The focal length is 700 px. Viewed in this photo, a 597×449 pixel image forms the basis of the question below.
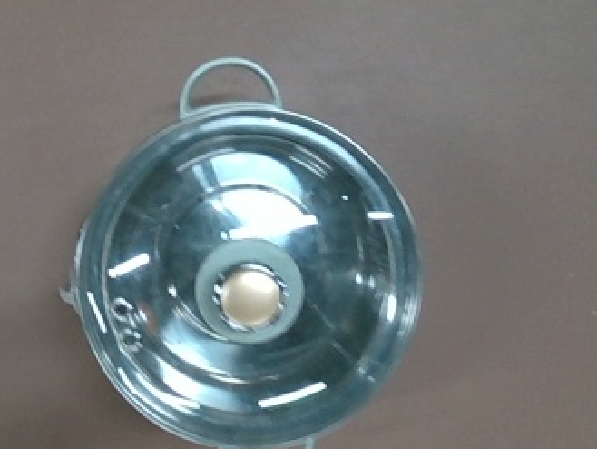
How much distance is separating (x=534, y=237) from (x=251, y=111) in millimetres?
298

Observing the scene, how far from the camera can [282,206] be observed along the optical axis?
595mm

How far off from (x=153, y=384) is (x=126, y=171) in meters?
0.156

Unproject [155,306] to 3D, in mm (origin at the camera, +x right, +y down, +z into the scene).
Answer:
(-112, 64, 542)

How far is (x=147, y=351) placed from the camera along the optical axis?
1.670 ft

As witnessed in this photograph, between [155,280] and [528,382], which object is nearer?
[155,280]

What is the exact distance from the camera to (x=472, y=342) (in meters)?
0.643

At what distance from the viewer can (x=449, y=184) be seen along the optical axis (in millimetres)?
631

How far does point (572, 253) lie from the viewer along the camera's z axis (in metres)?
0.646

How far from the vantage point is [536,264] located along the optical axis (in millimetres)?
644

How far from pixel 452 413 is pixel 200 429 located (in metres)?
0.256

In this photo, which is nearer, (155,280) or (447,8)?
(155,280)

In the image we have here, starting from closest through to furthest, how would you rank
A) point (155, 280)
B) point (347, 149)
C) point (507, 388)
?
point (347, 149), point (155, 280), point (507, 388)

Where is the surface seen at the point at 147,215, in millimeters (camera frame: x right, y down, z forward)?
(-118, -7, 546)

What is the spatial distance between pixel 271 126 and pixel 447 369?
0.291m

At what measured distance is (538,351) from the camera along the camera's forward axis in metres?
0.649

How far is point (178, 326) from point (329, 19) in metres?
0.290

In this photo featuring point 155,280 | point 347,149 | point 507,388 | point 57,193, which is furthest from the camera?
point 507,388

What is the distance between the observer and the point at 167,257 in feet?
1.862

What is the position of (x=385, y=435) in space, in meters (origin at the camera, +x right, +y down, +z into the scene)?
(0.079, 0.193, 0.641)

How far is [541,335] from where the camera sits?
0.648 metres

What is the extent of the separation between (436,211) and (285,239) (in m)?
0.140
